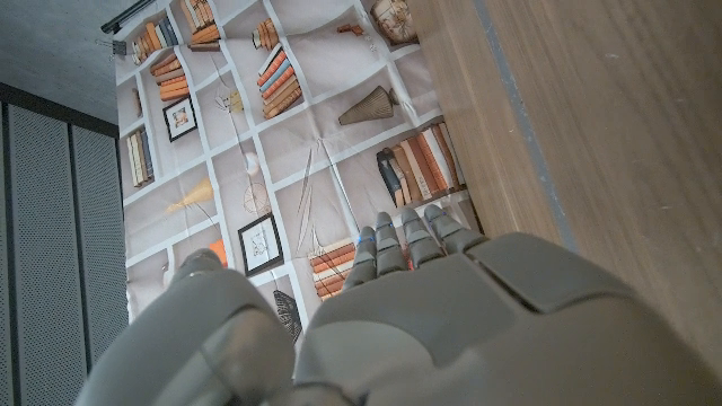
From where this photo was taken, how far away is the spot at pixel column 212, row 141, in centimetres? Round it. 65
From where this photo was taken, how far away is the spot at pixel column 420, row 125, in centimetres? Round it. 53
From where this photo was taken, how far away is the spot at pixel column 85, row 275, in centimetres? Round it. 103
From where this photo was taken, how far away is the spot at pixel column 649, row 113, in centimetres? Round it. 13
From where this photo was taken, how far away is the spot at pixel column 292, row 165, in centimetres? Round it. 58
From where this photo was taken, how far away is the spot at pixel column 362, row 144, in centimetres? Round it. 55
